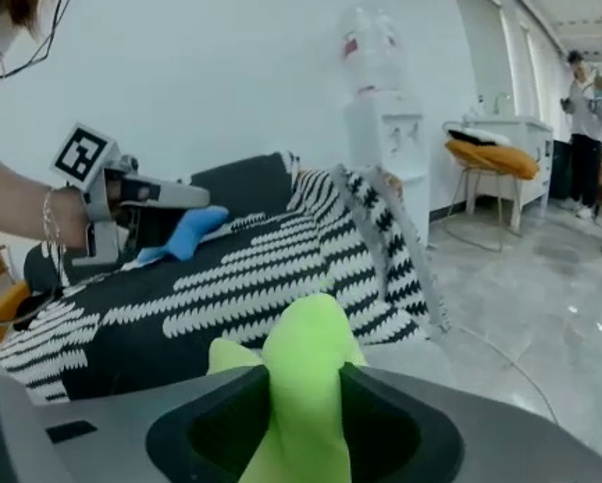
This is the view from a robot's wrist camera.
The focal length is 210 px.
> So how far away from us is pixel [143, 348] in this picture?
366 mm
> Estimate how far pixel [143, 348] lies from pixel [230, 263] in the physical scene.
290 mm
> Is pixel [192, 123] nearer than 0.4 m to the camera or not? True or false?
False
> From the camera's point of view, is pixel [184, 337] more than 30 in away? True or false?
False
